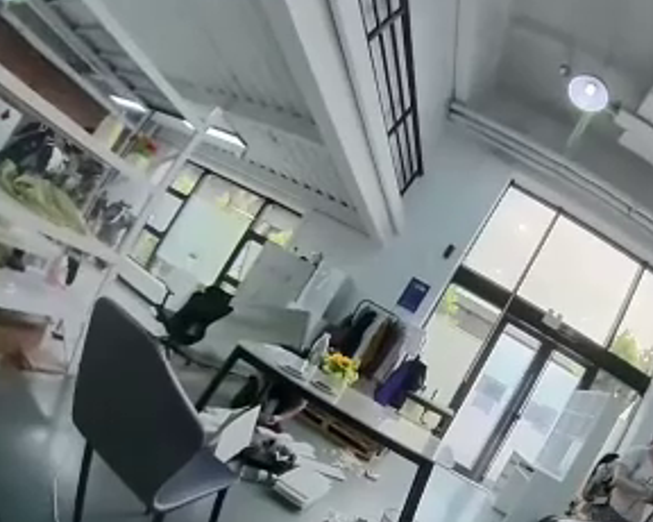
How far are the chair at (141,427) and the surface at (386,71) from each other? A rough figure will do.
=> 12 ft
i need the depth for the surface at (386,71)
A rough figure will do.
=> 11 ft
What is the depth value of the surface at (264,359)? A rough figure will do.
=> 5 ft
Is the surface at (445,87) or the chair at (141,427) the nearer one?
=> the chair at (141,427)
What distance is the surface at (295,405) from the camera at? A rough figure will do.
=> 9 ft
